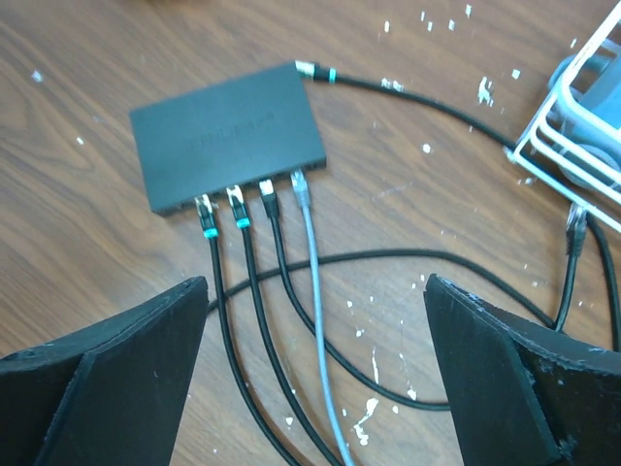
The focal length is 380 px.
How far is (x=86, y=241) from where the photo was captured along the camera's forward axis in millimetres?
349

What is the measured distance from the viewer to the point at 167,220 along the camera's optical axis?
0.35 m

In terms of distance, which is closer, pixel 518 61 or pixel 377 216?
pixel 377 216

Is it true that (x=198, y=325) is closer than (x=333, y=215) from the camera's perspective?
Yes

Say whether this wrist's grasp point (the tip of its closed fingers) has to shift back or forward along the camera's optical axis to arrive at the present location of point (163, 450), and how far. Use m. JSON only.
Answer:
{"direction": "back", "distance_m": 0.040}

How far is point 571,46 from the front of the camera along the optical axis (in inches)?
14.44

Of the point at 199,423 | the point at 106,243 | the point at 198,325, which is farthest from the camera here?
the point at 106,243

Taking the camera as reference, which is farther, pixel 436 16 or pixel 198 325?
pixel 436 16

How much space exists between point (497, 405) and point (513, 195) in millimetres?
296

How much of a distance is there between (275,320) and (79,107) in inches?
11.32

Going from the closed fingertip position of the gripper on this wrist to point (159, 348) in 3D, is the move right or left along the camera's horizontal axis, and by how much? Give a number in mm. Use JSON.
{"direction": "left", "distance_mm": 43}

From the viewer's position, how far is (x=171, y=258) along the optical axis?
13.50 inches

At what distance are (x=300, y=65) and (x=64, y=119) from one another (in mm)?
239

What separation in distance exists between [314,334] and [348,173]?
14.7 centimetres

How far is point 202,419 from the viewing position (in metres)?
0.32

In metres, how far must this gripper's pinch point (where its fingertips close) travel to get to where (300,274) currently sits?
0.19

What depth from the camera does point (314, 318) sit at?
0.33 meters

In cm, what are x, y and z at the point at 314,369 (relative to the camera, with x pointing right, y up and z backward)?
(-0.3, -11.0, -32.1)

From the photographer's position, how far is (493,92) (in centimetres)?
36.1

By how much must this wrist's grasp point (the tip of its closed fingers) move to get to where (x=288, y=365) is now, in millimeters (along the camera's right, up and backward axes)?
(-24, -89, -173)

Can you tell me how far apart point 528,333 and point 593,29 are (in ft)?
1.36

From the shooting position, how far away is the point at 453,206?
342 millimetres

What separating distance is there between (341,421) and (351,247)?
14.6 centimetres

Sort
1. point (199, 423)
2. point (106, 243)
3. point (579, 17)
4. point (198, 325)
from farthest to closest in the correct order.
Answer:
1. point (579, 17)
2. point (106, 243)
3. point (199, 423)
4. point (198, 325)

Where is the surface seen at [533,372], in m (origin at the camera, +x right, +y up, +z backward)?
(0.043, -0.027, -0.075)

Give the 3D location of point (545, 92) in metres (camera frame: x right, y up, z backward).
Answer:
(0.216, 0.139, -0.359)

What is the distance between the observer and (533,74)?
363 millimetres
